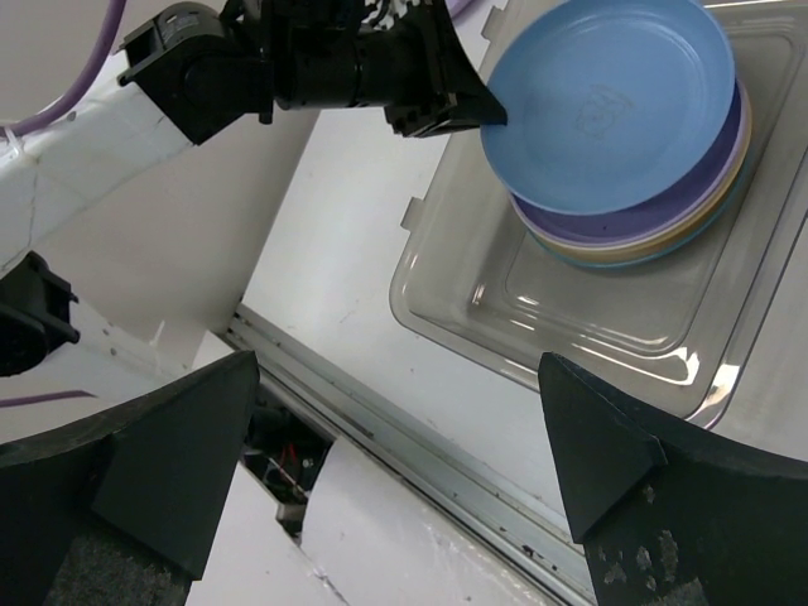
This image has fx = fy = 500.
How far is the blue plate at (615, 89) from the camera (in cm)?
39.5
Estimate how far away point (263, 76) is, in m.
0.314
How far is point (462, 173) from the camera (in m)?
0.504
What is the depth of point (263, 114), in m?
0.331
